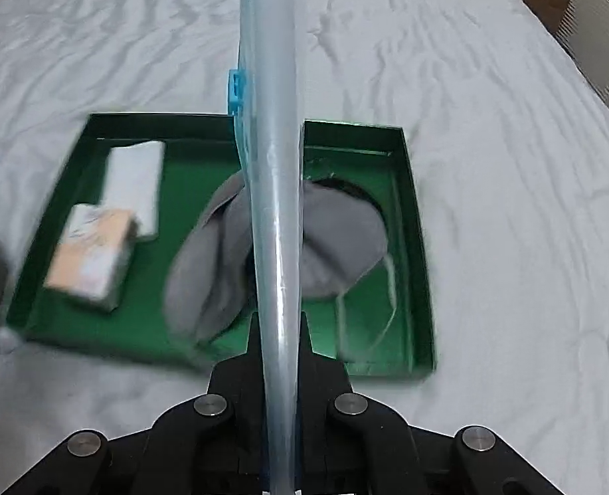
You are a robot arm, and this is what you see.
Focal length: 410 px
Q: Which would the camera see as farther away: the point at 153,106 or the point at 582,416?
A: point at 153,106
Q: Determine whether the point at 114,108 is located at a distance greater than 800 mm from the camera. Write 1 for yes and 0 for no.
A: 0
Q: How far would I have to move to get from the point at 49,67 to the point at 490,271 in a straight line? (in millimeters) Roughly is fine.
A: 502
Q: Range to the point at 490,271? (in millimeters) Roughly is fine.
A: 299
